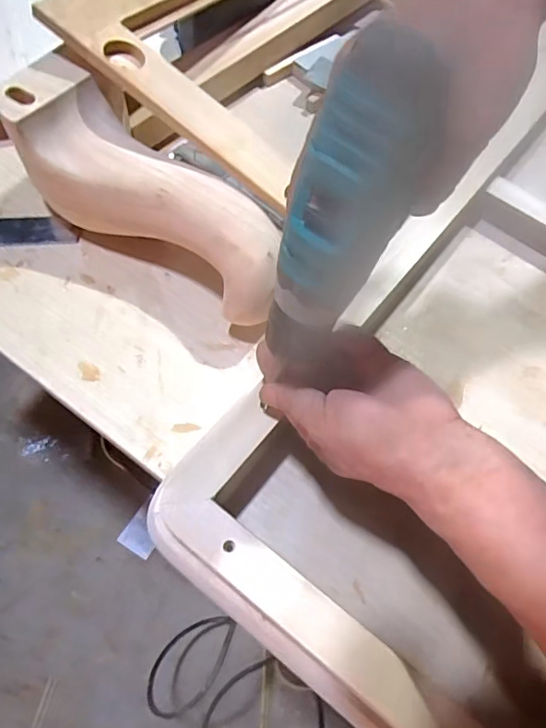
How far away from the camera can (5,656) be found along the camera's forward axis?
42.34 inches

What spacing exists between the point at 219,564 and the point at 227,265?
0.24 metres

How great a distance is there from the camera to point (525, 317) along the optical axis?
1.717 feet

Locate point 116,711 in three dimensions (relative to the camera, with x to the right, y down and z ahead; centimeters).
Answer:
(-30.2, 67.4, 102.0)

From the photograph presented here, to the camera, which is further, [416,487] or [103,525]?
[103,525]

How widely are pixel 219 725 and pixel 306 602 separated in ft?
2.94

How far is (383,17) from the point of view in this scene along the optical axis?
75.5 cm

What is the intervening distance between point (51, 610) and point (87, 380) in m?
0.89

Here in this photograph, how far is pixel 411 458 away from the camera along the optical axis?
304 mm

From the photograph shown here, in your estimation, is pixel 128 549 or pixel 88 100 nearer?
pixel 88 100

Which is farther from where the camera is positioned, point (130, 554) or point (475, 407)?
point (130, 554)

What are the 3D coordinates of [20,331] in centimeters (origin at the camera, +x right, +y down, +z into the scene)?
(-23.2, -3.0, 48.5)

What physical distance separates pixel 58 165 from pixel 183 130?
11.6cm

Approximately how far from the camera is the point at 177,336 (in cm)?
49.3

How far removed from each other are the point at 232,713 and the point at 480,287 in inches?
38.12

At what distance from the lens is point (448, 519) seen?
29.2 cm

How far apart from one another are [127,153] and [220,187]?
0.10m

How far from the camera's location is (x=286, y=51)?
0.69 meters

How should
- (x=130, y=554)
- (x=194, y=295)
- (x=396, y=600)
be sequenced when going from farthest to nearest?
(x=130, y=554)
(x=194, y=295)
(x=396, y=600)

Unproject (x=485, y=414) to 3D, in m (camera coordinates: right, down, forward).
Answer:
(0.196, 0.047, 0.469)

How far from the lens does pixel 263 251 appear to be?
43.6 cm

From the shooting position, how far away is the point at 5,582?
3.801 feet

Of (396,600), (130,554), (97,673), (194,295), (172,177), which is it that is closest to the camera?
(396,600)
